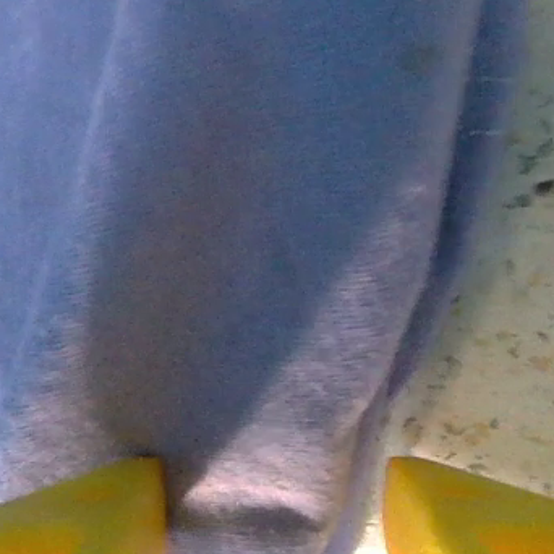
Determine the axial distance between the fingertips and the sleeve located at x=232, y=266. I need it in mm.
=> 13 mm.
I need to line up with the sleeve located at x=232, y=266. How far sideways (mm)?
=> 6 mm left.
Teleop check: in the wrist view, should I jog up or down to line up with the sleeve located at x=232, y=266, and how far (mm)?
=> 30 mm up.
